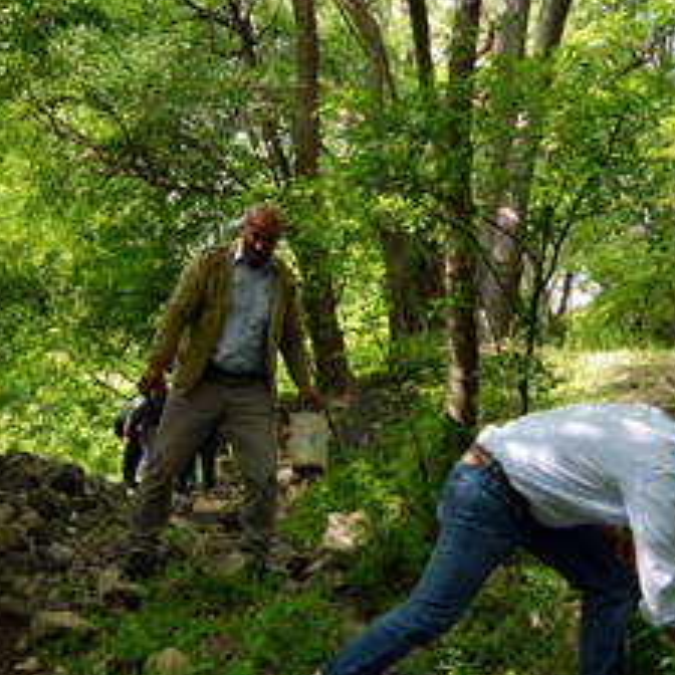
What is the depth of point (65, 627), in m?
4.617
